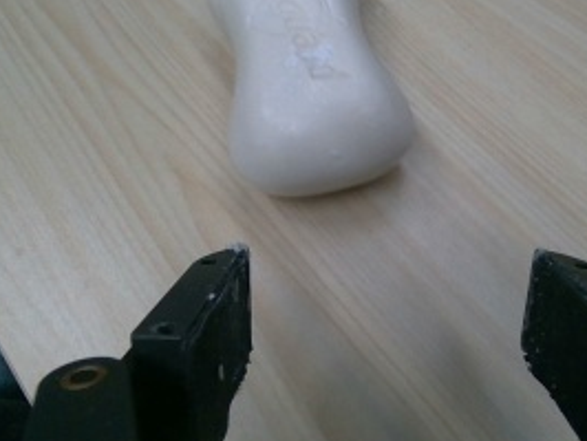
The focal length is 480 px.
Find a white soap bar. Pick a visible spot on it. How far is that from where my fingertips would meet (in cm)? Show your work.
Where the fingertips would meet: at (379, 272), depth ≈ 11.2 cm
White soap bar: at (321, 135), depth ≈ 12.2 cm
Forward = object depth - fingertip depth = 12.2 - 11.2 = 1.0 cm
Right of the fingertips ≈ -1.4 cm
Down from the fingertips ≈ -3.4 cm
Total distance = sqrt(forward^2 + right^2 + down^2) = sqrt(1.0^2 + (-1.4)^2 + (-3.4)^2) = 3.8 cm
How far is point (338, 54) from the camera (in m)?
0.13
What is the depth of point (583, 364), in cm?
7.8
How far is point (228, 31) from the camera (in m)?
0.14
